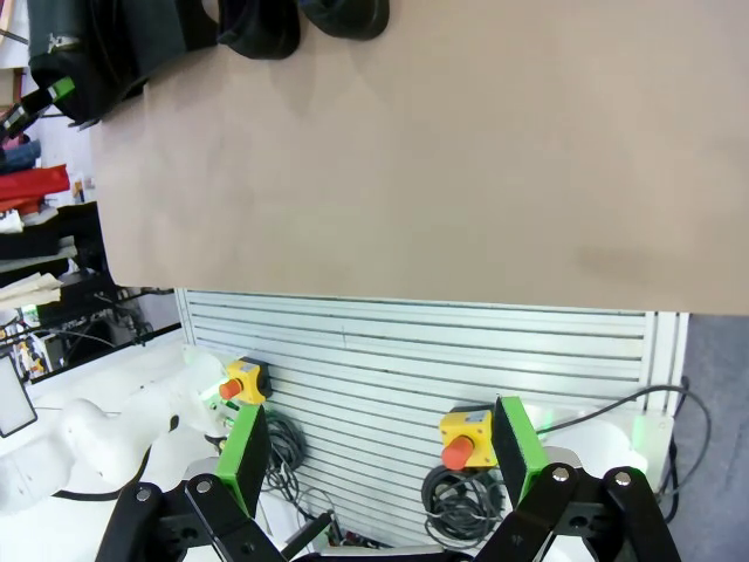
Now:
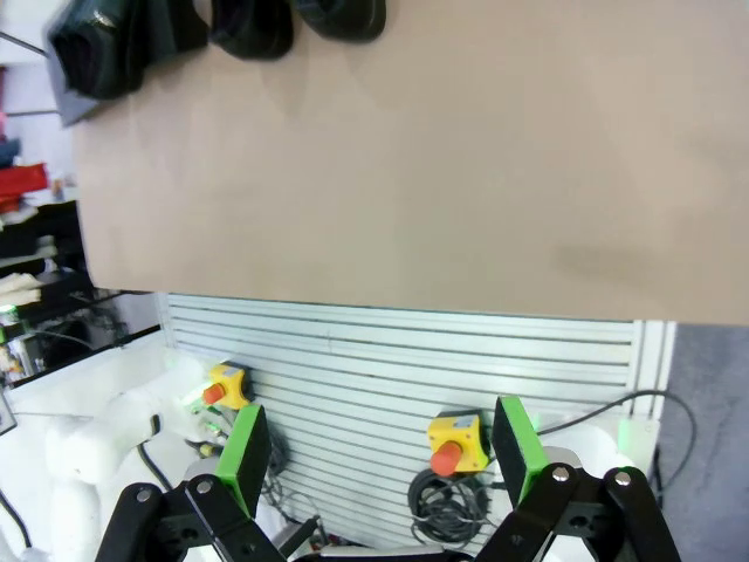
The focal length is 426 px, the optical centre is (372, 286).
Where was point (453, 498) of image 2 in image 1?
[467, 494]
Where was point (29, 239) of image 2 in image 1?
[51, 240]
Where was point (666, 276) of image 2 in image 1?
[675, 267]
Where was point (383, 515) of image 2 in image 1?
[397, 512]
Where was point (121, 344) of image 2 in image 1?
[142, 342]
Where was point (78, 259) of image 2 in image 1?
[101, 260]
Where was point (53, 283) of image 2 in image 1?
[75, 284]
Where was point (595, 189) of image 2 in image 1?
[600, 178]
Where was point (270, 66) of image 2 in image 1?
[279, 64]
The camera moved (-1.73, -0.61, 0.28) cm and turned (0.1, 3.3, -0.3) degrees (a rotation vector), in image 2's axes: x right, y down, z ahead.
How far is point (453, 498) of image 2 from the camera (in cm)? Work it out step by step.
Same point in image 1: (467, 494)
Lens distortion: too large to triangulate
Depth by eye ~ 66.0 cm
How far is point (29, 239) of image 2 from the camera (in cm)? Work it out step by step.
Same point in image 1: (51, 240)
Lens distortion: too large to triangulate
Depth by eye ~ 147.5 cm
